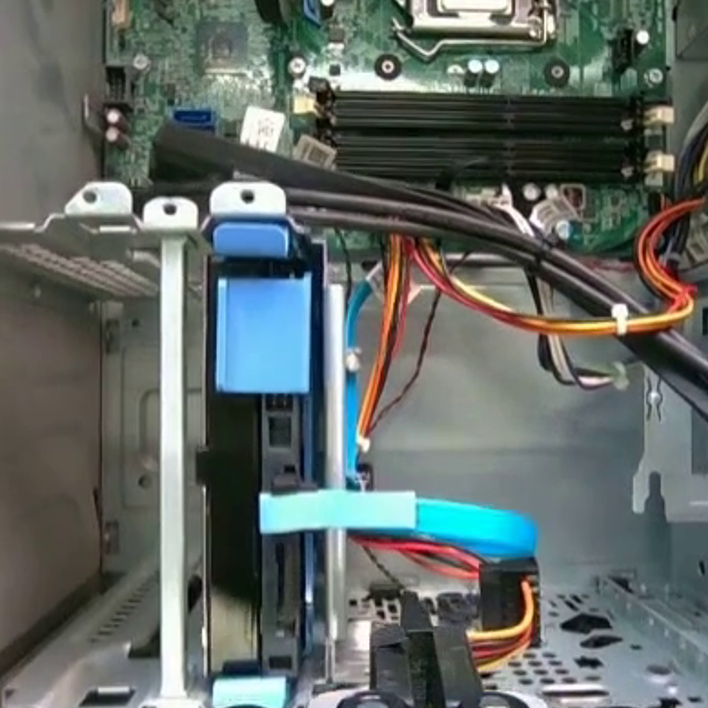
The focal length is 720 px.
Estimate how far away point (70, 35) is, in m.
0.265
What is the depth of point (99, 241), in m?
0.190
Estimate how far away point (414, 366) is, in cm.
32.6
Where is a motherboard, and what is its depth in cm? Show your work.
Pixel: (483, 62)
Edge pixels: (108, 89), (667, 89)
Apparent size = 667 - 108 = 559 px
Physical size ~ 24.1 cm
Depth = focal length * physical size / apparent size = 720 * 24.1 / 559 = 31.0 cm
